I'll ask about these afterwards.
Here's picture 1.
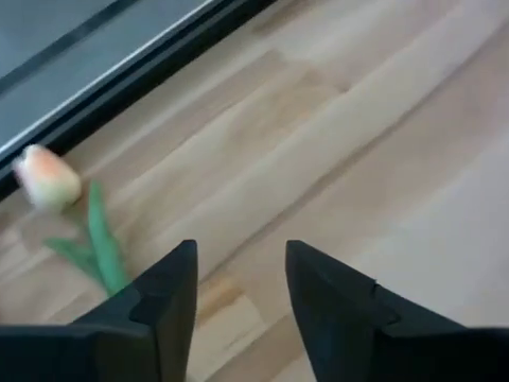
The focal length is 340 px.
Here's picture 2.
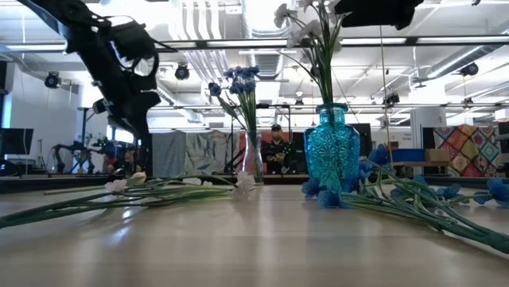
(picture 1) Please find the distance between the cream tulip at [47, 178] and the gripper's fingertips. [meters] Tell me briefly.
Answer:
About 0.169 metres straight-line.
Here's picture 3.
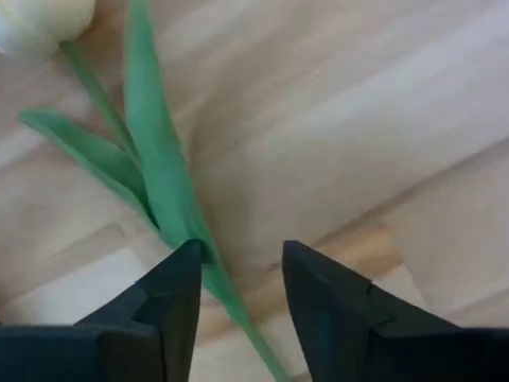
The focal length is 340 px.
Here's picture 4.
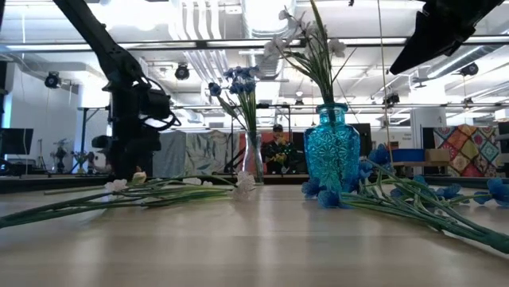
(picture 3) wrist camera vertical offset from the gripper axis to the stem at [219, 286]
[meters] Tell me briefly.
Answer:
Around 0.019 metres down, I think.
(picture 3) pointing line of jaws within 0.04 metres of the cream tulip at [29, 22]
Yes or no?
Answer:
No.
